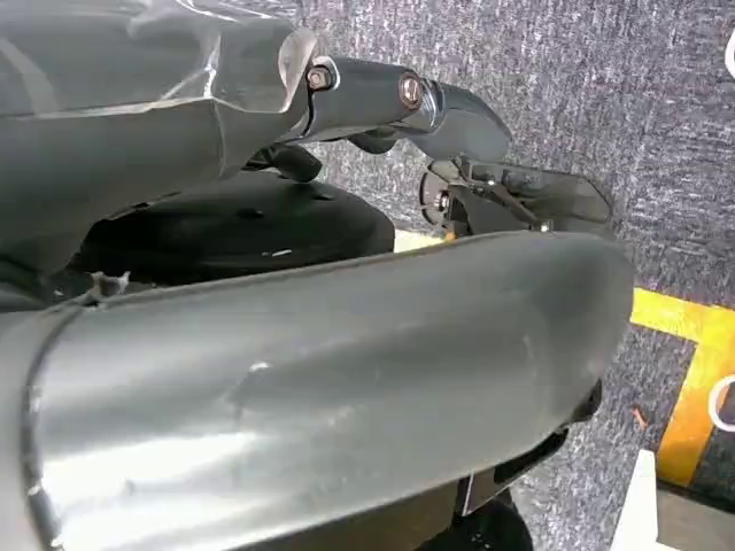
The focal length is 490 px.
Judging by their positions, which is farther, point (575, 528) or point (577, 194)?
point (575, 528)

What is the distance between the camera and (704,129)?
479 mm

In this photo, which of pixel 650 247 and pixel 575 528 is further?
pixel 575 528

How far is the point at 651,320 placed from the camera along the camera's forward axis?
1.805 feet

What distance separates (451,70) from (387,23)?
10.6 cm

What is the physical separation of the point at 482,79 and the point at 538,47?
0.226 ft

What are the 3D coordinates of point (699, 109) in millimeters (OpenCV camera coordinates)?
(332, -166, 477)

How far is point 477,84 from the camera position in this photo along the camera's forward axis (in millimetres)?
582

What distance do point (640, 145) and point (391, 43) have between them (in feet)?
1.058

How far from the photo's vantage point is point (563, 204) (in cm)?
55.5

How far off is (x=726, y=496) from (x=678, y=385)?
5.82 inches

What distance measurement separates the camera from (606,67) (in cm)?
50.9

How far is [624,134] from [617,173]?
41 millimetres

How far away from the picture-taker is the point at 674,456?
576 millimetres

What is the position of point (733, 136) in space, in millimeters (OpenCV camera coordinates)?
(360, -137, 468)

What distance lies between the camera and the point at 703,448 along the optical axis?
558mm

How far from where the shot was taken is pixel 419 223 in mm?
667

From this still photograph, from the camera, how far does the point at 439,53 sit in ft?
1.953

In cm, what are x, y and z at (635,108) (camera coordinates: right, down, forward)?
(28.2, -17.6, 50.6)

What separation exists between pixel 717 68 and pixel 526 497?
0.589 metres

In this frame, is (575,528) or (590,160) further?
(575,528)
